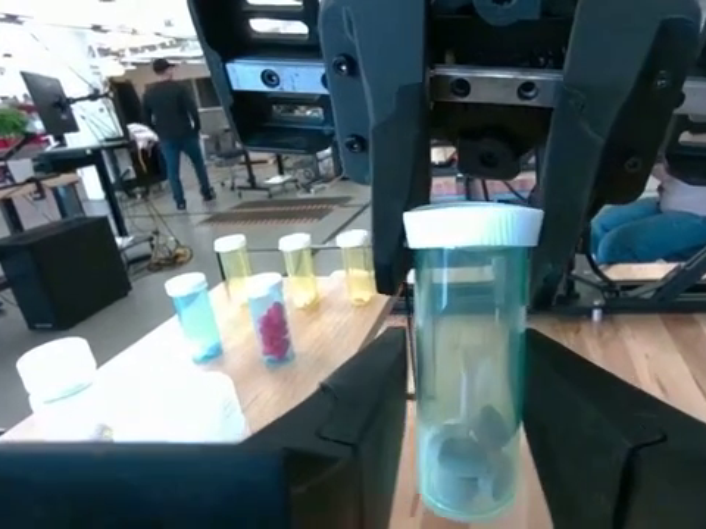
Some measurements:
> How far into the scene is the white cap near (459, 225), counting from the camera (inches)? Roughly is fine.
4 in
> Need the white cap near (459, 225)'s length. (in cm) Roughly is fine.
3 cm
